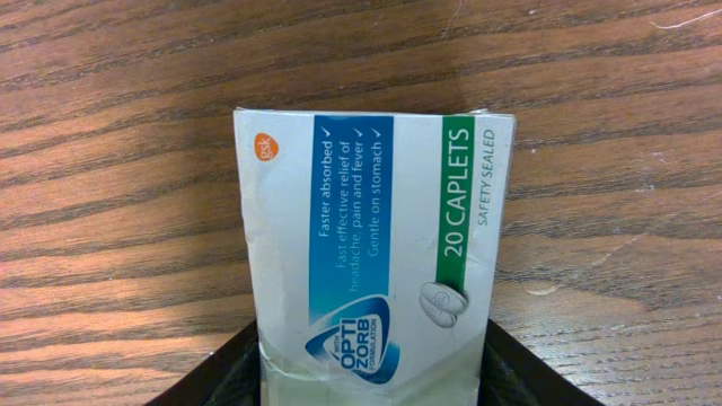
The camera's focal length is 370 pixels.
Prompt: How far does the camera sit from the point at (628, 325)?
a. 4.1 cm b. 9.5 cm c. 6.2 cm
Response: b

Prompt: Give me the range from the camera to the white-blue-green caplet carton at (372, 226).
a. 3.2 cm b. 7.0 cm
Response: b

Prompt: distance camera the point at (393, 133)
a. 6.7 cm b. 9.8 cm
Response: a

Prompt: Say the depth of the point at (143, 36).
a. 16.2 cm b. 9.5 cm
Response: b

Prompt: Find the distance between the white-blue-green caplet carton at (372, 226) and the point at (271, 372).
a. 8.3 cm b. 3.8 cm
Response: b

Prompt: How far off is the point at (271, 372) from whoever took this picture?
a. 5.2 cm b. 7.6 cm c. 3.5 cm d. 2.4 cm
Response: b

Prompt: What's the camera depth reading for the point at (426, 142)?
a. 6.7 cm b. 3.7 cm c. 12.3 cm
Response: a

Prompt: What is the depth value of the point at (320, 194)?
a. 6.9 cm b. 3.6 cm c. 13.2 cm d. 25.1 cm
Response: a

